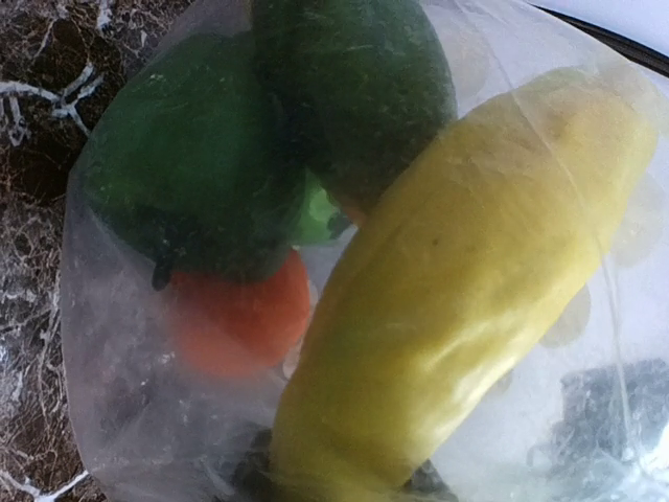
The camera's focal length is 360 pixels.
Operator: Given the spot at pixel <18, 310> and the spot at pixel <81, 481>, return the one closer to the camera.
Robot: spot at pixel <18, 310>
Operator: What's the depth to the spot at pixel <68, 71>? (Unit: centimetres) Roughly is fine.
Robot: 12
Operator: What's the front-to-back distance from the spot at pixel <41, 449> to the spot at pixel <170, 21>, relative to the camera? (Unit: centimetres) Roughly is fine.
Robot: 3
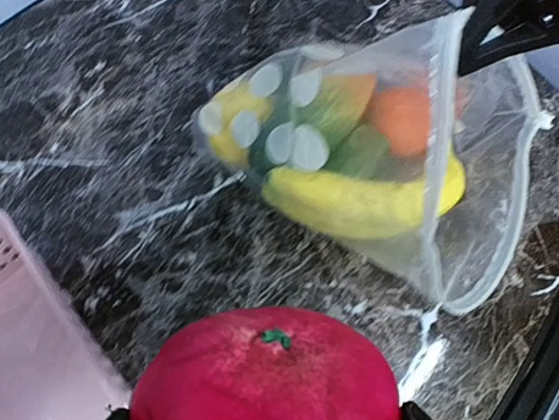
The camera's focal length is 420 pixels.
Operator: Given the spot at pixel <422, 320> and the spot at pixel <507, 93>, return the one closer to the camera.
Robot: spot at pixel <507, 93>
Operator: What's the depth to the spot at pixel <435, 398>? (Unit: centimetres) Roughly is fine.
Robot: 32
Operator: What's the front-to-back distance from the spot at pixel <148, 283> to the spot at pixel <204, 97>, relative to the camera? (Unit: centimetres) Roughly is fine.
Robot: 8
